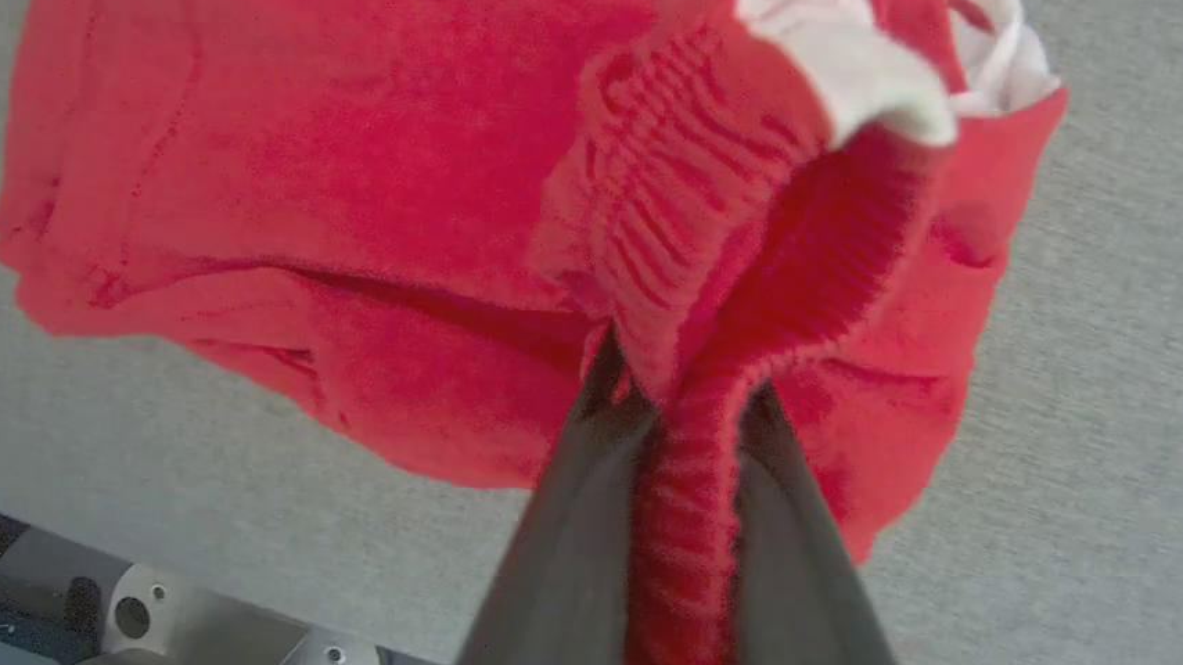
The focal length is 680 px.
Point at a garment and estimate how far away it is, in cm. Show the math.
Position in the image: (463, 107)
Edge pixels: (22, 41), (971, 362)
Apparent size = sqrt((971 - 22)^2 + (362 - 41)^2) = 1002 px
Physical size ≈ 22.6 cm
Depth = focal length * physical size / apparent size = 680 * 22.6 / 1002 = 15.3 cm
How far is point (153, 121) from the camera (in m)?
0.149
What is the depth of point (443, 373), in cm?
14.3
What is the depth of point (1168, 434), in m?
0.166
